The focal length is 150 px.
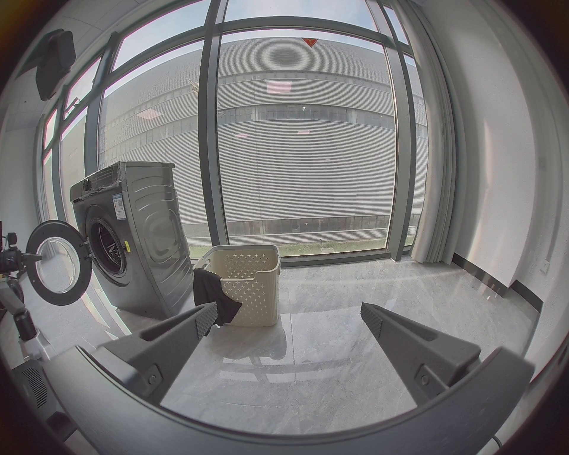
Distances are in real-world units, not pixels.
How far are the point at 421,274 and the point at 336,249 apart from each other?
750mm

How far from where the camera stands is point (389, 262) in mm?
1174

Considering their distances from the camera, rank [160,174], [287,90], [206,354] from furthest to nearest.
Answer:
[287,90] > [160,174] > [206,354]

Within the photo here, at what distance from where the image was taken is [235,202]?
1113 mm

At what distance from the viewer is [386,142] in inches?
39.46

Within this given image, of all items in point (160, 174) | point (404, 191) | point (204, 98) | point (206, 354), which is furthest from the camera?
point (404, 191)

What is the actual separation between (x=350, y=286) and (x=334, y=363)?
1.799 ft

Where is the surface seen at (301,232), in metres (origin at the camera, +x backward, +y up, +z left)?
(-1.213, -0.039, -0.134)

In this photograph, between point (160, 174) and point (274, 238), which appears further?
point (274, 238)

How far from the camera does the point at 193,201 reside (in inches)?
42.22

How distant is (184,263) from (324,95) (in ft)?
4.924

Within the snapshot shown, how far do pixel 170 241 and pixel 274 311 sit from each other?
0.677 meters

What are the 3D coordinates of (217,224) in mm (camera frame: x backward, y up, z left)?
(-1036, 19, 471)

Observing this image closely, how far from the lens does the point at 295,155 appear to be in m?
1.024

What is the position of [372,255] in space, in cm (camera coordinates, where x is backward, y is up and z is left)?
(-124.1, -24.9, -77.7)

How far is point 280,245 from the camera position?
1242 millimetres

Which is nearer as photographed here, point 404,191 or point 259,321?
point 259,321

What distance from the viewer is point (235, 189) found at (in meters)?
1.082

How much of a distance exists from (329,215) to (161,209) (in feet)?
3.676

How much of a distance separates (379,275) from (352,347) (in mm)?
659

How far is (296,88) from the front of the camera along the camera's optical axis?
0.861m

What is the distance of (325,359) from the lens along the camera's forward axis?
1.678ft

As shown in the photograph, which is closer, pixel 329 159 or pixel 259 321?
pixel 259 321
